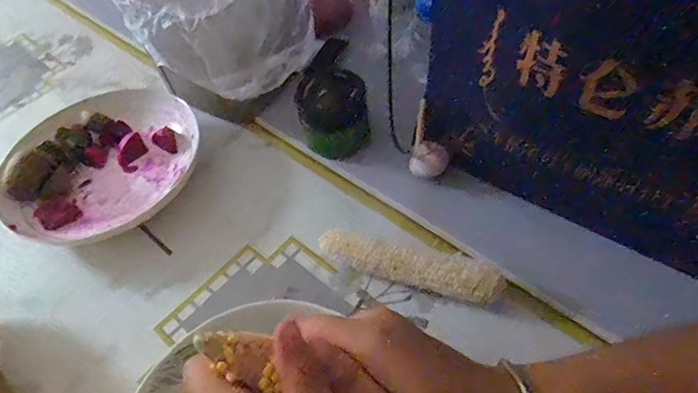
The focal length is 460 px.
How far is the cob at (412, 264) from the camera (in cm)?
38.8
